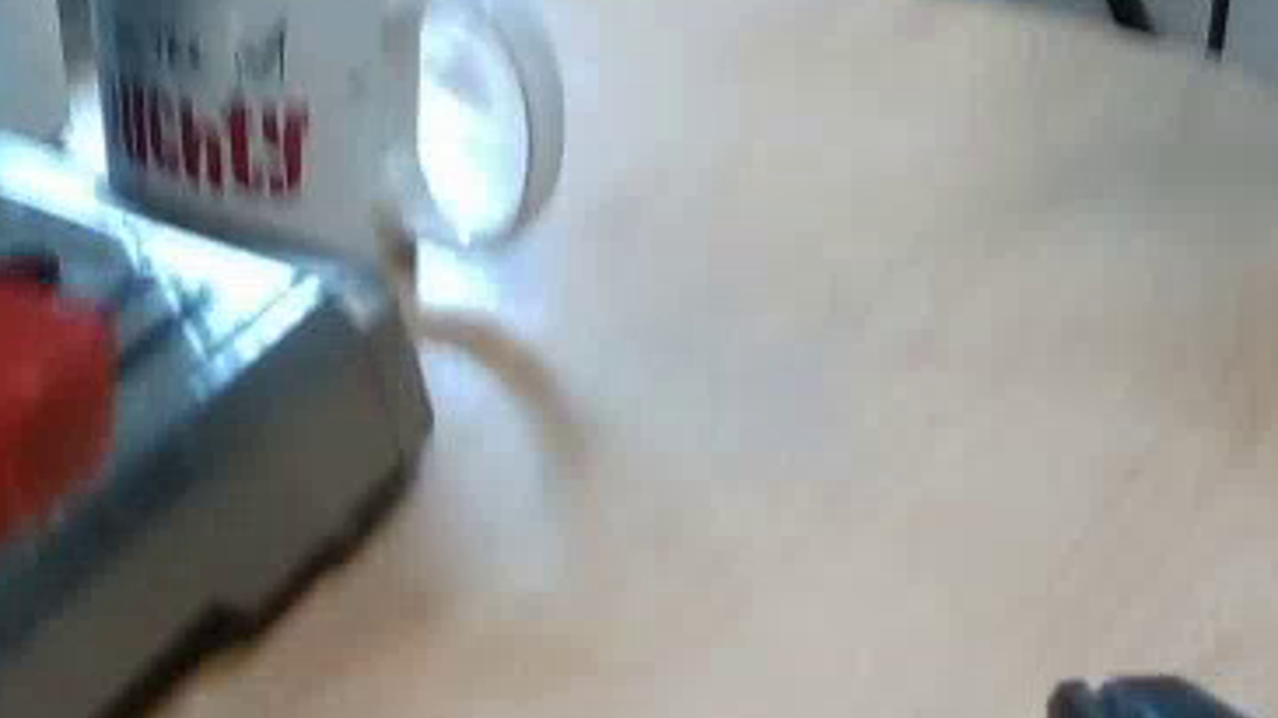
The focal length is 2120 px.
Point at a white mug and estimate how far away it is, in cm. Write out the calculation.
Position in the image: (274, 33)
Opposite edges: (98, 73), (540, 22)
Size in pixels = √((540 - 98)² + (73 - 22)²) = 445 px
Physical size ≈ 10.5 cm
Depth = focal length × physical size / size in pixels = 2120 × 10.5 / 445 = 50.0 cm
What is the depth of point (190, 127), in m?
0.50
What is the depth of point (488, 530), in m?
0.46
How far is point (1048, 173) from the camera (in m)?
0.58
